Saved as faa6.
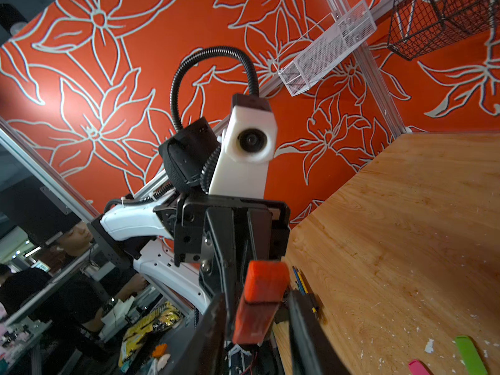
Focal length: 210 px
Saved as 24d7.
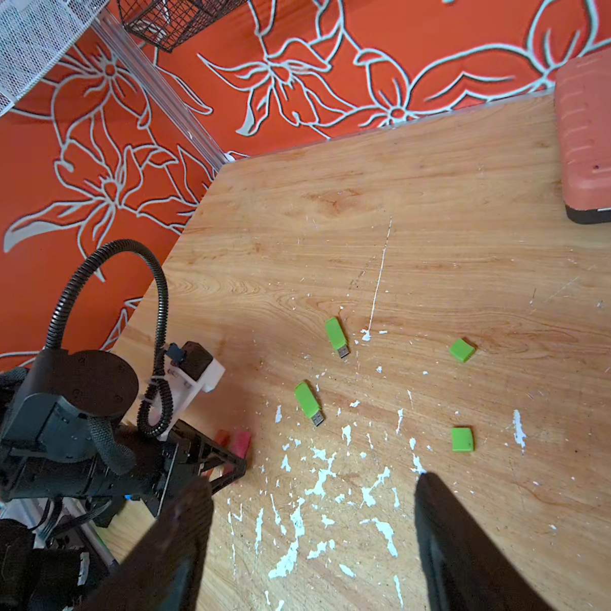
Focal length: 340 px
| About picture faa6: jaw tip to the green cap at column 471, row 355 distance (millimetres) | 358 |
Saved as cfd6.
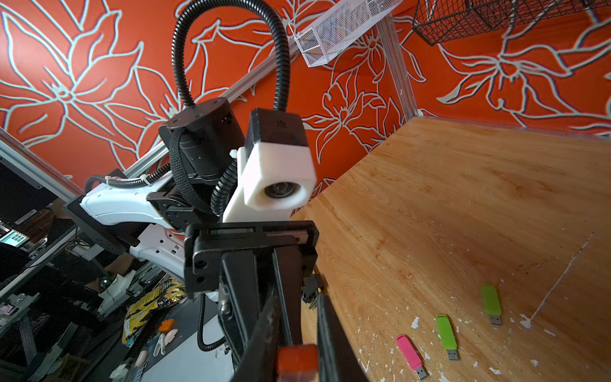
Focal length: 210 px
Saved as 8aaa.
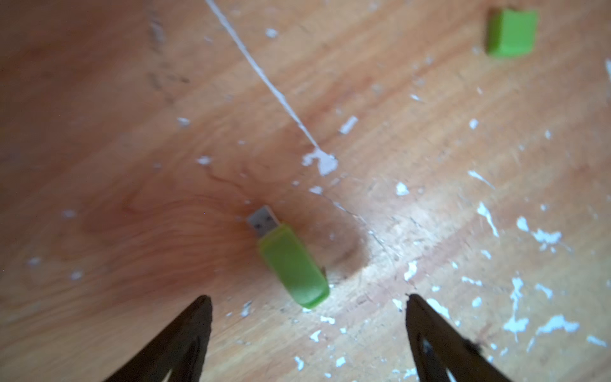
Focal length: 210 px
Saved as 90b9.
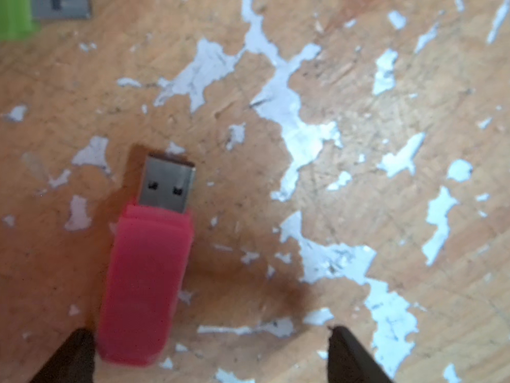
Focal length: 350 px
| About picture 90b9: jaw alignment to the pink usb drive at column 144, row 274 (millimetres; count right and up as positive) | (-16, 25) |
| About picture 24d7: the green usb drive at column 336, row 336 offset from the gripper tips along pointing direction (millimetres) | 296 |
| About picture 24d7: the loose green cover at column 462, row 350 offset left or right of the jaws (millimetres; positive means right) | 144 |
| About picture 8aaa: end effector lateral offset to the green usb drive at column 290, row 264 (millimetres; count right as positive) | -8 |
